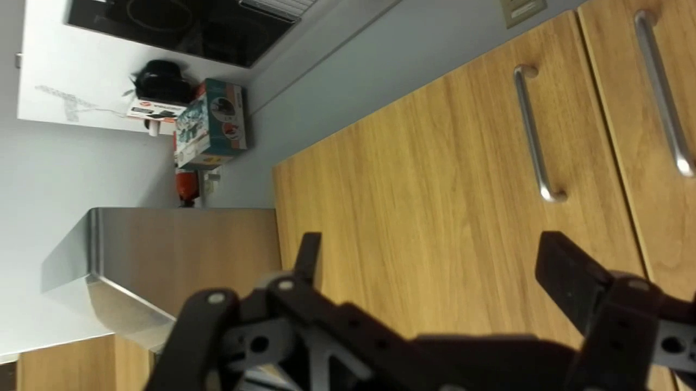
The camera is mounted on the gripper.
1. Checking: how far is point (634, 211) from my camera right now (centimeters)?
26.6 centimeters
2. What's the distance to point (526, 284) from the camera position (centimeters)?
31.8 centimeters
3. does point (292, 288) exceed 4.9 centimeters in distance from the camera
yes
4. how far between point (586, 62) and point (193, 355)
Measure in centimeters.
31.3 centimeters
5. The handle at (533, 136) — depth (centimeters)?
30.7 centimeters
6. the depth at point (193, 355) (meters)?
0.088 meters
